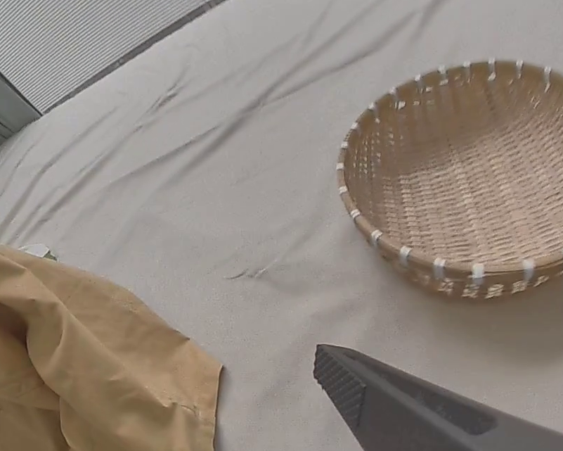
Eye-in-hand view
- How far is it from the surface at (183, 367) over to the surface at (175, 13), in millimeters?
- about 1232 millimeters
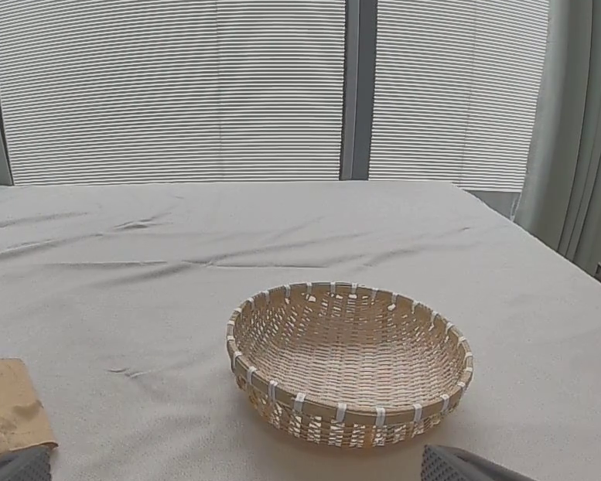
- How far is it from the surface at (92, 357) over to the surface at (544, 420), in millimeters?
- about 575 millimeters
